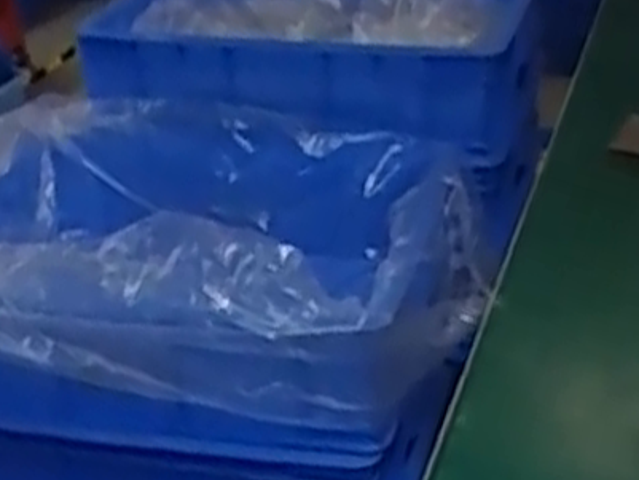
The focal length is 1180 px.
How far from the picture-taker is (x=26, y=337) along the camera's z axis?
804mm

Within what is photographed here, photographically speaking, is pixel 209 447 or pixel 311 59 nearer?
pixel 209 447

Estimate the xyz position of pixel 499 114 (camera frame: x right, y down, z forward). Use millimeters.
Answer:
(158, -110, 1031)

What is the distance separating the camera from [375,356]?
31.22 inches

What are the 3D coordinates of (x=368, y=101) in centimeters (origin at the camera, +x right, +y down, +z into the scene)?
(4.4, -12.4, 105.6)

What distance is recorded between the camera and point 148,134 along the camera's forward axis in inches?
42.98

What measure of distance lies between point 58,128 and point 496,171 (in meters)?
0.398

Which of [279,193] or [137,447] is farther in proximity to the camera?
[279,193]

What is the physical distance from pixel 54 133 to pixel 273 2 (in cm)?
26.5

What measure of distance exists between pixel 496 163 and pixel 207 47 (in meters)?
0.283

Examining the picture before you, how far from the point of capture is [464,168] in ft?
3.388

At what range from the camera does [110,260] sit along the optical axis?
2.744ft

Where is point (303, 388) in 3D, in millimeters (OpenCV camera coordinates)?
(-11, 101, 810)

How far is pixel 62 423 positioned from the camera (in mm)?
854

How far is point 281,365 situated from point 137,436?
0.430 ft

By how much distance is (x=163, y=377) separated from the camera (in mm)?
815

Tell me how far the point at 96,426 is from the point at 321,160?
0.310m

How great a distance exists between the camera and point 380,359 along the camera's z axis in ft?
2.607

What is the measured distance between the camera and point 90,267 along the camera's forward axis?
0.848 metres

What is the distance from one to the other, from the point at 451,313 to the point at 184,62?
15.76 inches

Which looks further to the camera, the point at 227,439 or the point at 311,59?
the point at 311,59
